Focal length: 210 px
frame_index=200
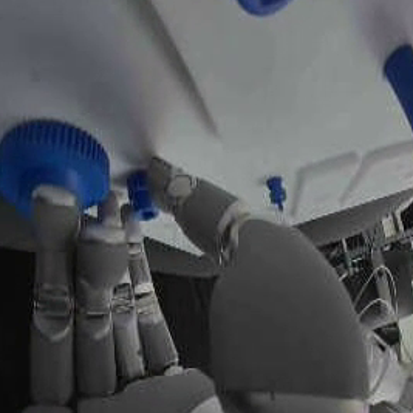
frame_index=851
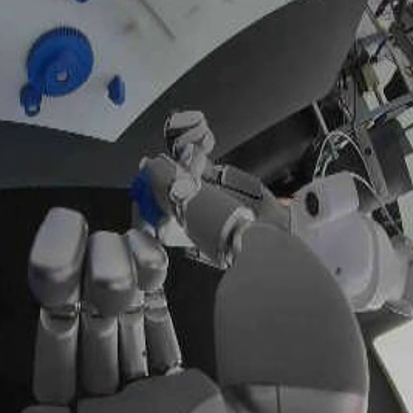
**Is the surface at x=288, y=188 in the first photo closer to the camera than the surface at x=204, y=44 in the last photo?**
Yep

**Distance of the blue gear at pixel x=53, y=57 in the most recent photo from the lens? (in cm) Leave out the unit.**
13.3

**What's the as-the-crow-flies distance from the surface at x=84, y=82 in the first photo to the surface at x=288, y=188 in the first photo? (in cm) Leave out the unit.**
17.1

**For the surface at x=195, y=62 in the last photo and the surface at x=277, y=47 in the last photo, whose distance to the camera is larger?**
surface at x=277, y=47 in the last photo

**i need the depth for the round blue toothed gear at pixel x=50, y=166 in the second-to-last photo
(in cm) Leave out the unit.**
7.6

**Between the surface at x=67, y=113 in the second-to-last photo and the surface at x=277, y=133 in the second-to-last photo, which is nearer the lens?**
surface at x=67, y=113 in the second-to-last photo

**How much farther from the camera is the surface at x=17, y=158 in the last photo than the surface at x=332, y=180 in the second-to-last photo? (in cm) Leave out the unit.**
4.7

